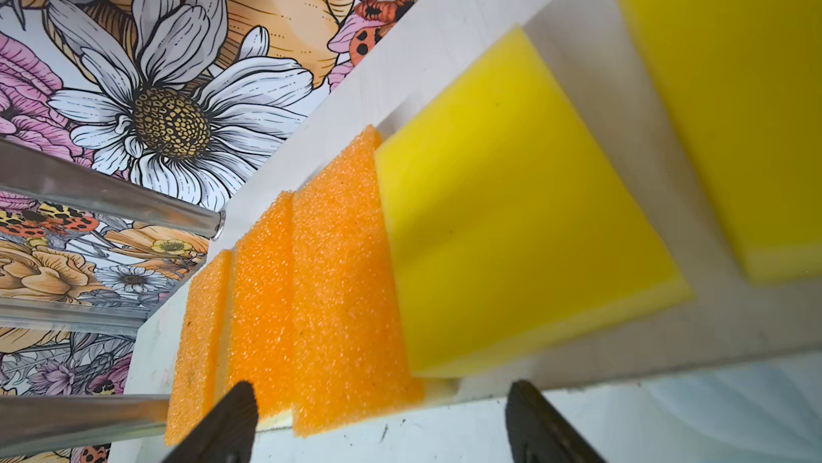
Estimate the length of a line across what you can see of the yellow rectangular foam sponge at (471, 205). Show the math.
Actual size: about 8.8 cm
Edge pixels: (414, 118), (560, 341)
Size in the image = sqrt((560 - 414)^2 + (341 - 118)^2) = 267 px
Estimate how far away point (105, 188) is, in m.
0.285
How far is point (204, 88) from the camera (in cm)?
35.1
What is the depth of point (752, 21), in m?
0.068
